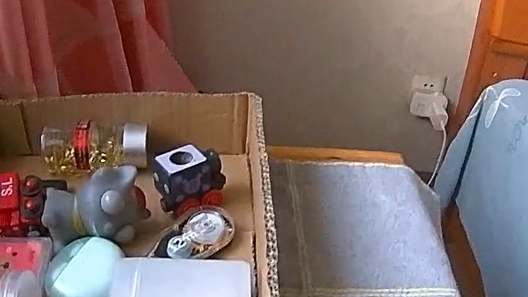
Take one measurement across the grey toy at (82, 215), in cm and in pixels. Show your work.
True size: about 7.3 cm
Opposite edges: (46, 227), (143, 196)
Size in pixels = sqrt((143 - 46)^2 + (227 - 196)^2) = 102 px
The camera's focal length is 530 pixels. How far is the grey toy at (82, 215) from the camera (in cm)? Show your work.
Distance from the camera = focal length * true size / size in pixels = 530 * 7.3 / 102 = 37.9 cm
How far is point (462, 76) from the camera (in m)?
1.111
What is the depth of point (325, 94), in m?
1.179
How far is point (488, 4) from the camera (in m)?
0.867
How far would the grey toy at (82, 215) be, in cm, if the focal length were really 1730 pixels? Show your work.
Distance from the camera = focal length * true size / size in pixels = 1730 * 7.3 / 102 = 123.8 cm
